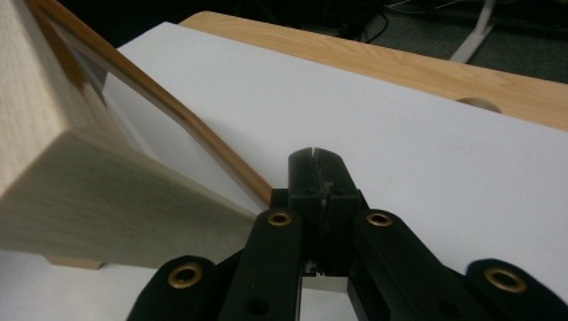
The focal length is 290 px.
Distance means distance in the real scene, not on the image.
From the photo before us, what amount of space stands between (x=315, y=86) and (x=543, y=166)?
0.229m

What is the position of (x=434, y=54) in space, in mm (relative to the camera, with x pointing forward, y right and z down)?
(1380, 721, -506)

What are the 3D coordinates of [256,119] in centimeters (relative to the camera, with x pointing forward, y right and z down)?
(33.0, -3.0, -4.6)

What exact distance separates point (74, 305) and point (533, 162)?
1.259ft

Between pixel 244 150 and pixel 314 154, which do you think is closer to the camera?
pixel 314 154

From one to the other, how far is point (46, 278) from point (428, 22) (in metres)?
1.859

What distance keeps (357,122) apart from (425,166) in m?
0.082

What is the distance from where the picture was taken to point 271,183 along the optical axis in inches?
10.55

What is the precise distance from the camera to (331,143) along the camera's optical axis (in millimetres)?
289

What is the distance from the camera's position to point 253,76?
0.387 metres

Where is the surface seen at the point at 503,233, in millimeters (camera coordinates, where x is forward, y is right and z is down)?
(206, 157, 52)

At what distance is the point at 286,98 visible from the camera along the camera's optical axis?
34.6cm

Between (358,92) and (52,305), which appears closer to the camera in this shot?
(52,305)

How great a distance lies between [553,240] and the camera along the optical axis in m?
0.198

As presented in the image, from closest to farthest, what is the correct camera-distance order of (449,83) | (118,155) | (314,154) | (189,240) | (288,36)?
(118,155) → (189,240) → (314,154) → (449,83) → (288,36)

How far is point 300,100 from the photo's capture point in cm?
34.0

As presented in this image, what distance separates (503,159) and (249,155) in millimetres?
226

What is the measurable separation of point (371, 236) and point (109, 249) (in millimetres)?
64

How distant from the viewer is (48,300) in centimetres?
22.8

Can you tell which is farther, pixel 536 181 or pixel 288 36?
pixel 288 36

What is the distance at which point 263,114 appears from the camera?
333 millimetres

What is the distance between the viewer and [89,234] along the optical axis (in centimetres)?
6.6

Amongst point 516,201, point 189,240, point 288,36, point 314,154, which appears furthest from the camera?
point 288,36
